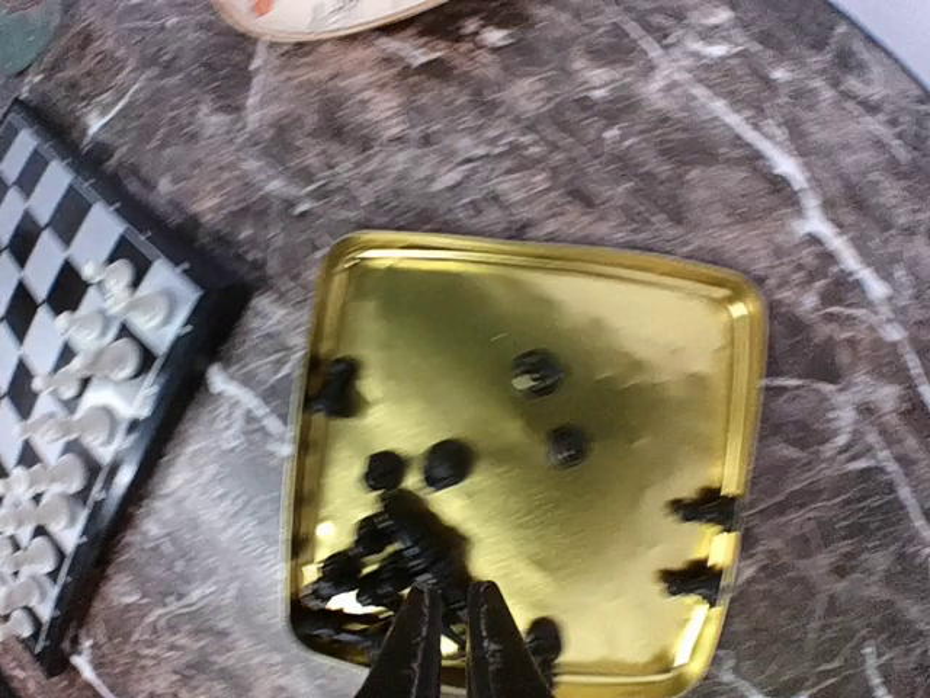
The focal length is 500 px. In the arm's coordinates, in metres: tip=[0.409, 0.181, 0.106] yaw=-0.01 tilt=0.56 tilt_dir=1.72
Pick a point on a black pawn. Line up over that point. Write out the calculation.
Black pawn: pixel (451, 458)
Spot straight below the gripper: (478, 511)
Error right in the picture ≈ -0.010 m
Error up in the picture ≈ 0.021 m
Picture right, in the arm's axes = (cos(yaw), sin(yaw)) = (cos(-0.01), sin(-0.01)) = (1.000, -0.010)
Picture up, in the arm's axes = (-sin(yaw), cos(yaw)) = (0.010, 1.000)
Move = error right * picture right + error up * picture up = -0.010 * (1.000, -0.010) + 0.021 * (0.010, 1.000) = (-0.010, 0.021) m
Goal = tip + move = (0.409, 0.181) + (-0.010, 0.021) = (0.399, 0.202) m
Distance to move = sqrt((-0.010)^2 + 0.021^2) = 0.023 m
Lined up to begin with (within 0.02 m)? 0.023 >= 0.02, so no
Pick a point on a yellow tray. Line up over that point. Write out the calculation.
Yellow tray: pixel (657, 338)
Spot straight below the gripper: (478, 511)
Error right in the picture ≈ 0.071 m
Error up in the picture ≈ 0.066 m
Picture right, in the arm's axes = (cos(yaw), sin(yaw)) = (cos(-0.01), sin(-0.01)) = (1.000, -0.010)
Picture up, in the arm's axes = (-sin(yaw), cos(yaw)) = (0.010, 1.000)
Move = error right * picture right + error up * picture up = 0.071 * (1.000, -0.010) + 0.066 * (0.010, 1.000) = (0.072, 0.065) m
Goal = tip + move = (0.409, 0.181) + (0.072, 0.065) = (0.481, 0.246) m
Distance to move = sqrt(0.072^2 + 0.065^2) = 0.097 m
Lined up to begin with (within 0.02 m)? 0.097 >= 0.02, so no
